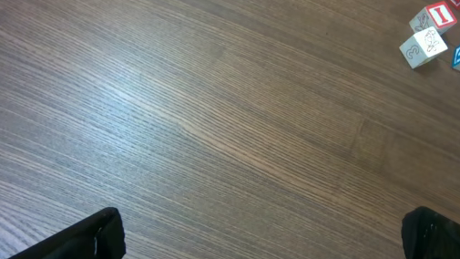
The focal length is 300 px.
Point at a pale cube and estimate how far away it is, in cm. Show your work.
Pixel: (423, 47)
Opposite edges: (414, 34), (431, 60)
Apparent size = √((431 − 414)² + (60 − 34)²) = 31 px
Actual size ≈ 3.3 cm
Distance from the camera = focal length × actual size ÷ apparent size = 300 × 3.3 ÷ 31 = 31.9 cm
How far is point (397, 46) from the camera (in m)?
0.343
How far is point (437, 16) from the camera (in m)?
0.326
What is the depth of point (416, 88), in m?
0.330
